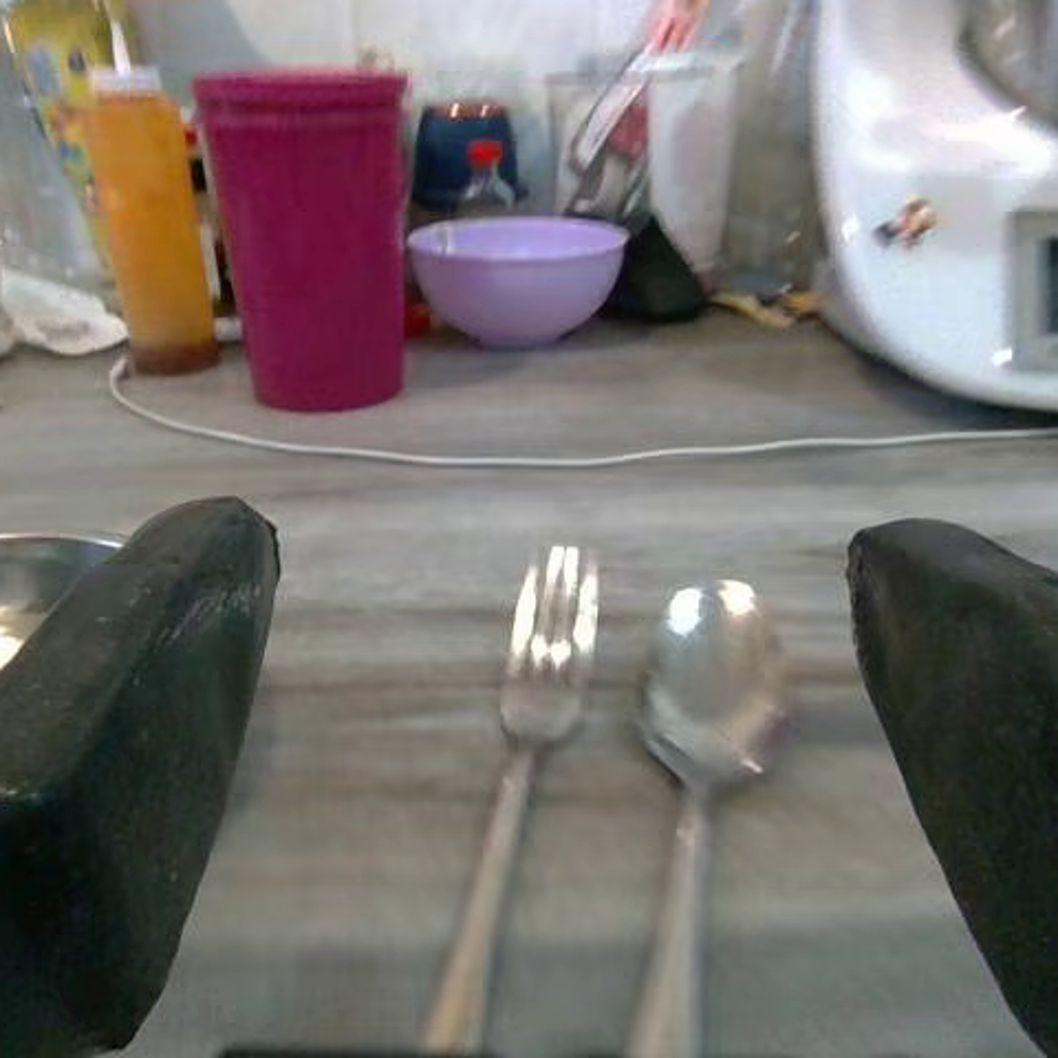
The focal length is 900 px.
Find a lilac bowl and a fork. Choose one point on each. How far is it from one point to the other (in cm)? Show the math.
Lilac bowl: pixel (534, 292), depth: about 52.8 cm
Fork: pixel (558, 605), depth: about 30.1 cm
Difference in the image plane: about 16.2 cm
Depth difference = 52.8 - 30.1 = 22.7 cm
Total distance = sqrt(difference in the image plane^2 + depth difference^2) = sqrt(16.2^2 + 22.7^2) = 27.9 cm
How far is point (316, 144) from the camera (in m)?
0.410
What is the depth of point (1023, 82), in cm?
46.7
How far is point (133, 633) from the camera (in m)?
0.068
